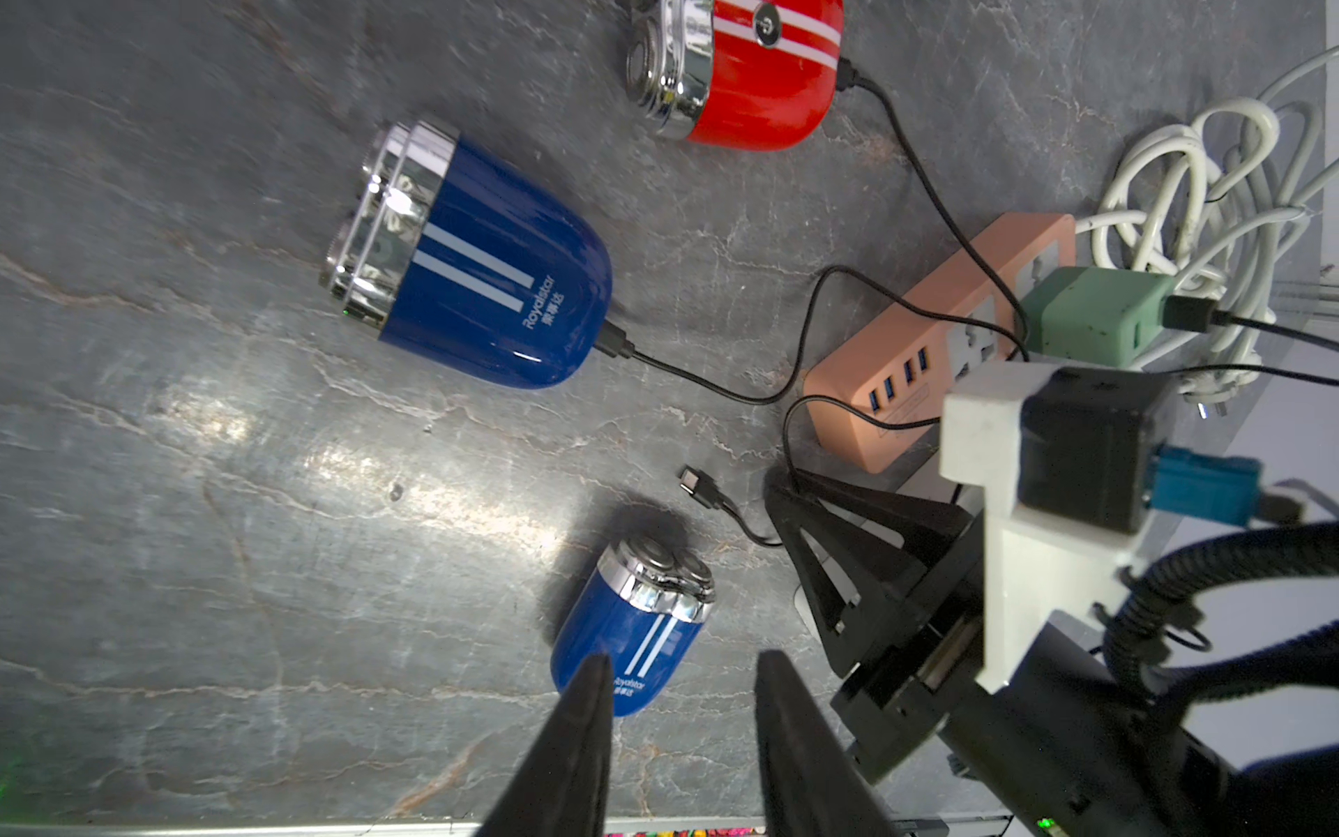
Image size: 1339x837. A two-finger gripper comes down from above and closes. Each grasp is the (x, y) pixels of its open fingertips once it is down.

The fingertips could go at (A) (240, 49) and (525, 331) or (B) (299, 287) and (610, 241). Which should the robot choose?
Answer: B

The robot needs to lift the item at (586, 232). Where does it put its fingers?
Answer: [[432, 389], [539, 144]]

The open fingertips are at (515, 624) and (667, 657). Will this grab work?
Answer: Yes

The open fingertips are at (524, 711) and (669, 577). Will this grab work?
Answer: No

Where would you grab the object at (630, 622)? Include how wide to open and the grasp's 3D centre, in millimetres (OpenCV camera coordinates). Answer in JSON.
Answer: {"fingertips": [[595, 687], [687, 524]], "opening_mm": 83, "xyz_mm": [-15, 83, 214]}

